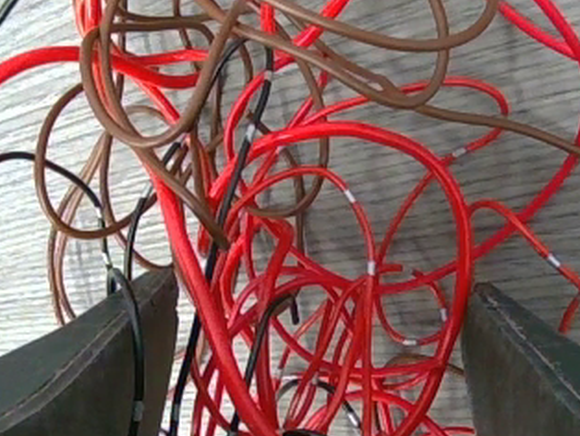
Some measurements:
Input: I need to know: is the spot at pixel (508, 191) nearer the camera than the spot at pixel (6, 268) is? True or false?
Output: true
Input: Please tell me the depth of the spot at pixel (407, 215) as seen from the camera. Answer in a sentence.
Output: I'd estimate 155 millimetres.
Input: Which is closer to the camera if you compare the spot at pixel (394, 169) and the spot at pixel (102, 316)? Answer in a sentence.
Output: That's the spot at pixel (102, 316).
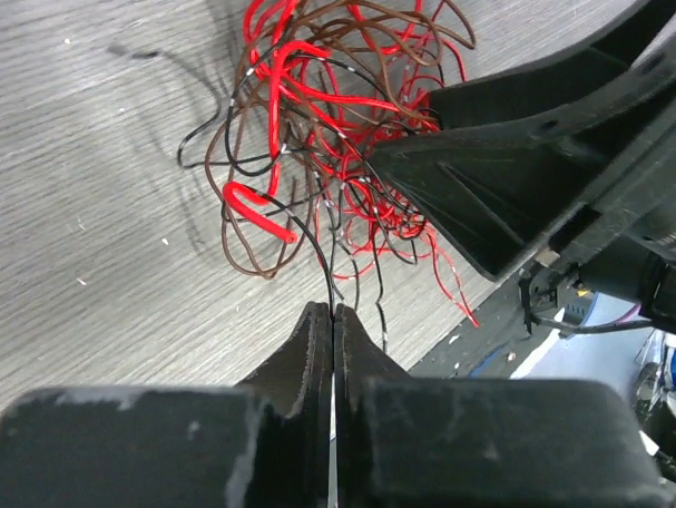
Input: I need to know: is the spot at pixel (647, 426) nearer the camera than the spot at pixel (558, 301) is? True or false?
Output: false
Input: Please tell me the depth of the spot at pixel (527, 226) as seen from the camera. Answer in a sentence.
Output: I'd estimate 170 millimetres.
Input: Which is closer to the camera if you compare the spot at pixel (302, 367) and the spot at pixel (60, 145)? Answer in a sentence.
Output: That's the spot at pixel (302, 367).
